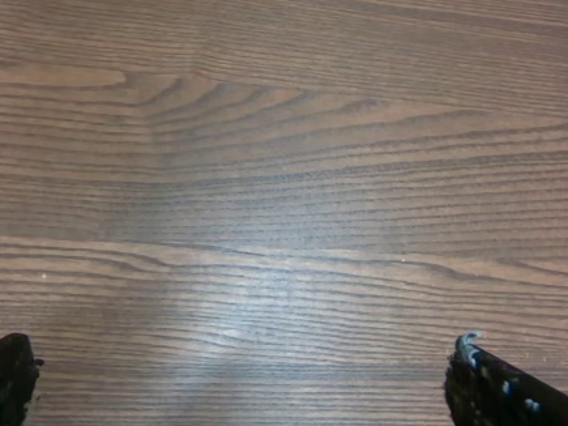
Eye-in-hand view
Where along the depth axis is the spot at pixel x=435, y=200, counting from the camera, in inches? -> Approx. 12.6 inches.
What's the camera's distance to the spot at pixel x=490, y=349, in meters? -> Approx. 0.297 meters.
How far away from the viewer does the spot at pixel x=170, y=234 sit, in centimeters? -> Approx. 26.8 centimeters.
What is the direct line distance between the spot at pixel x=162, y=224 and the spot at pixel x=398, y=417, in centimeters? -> Approx. 19.2 centimeters.
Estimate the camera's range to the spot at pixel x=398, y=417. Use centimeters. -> Approx. 27.0 centimeters.
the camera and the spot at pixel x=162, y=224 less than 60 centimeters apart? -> Yep.
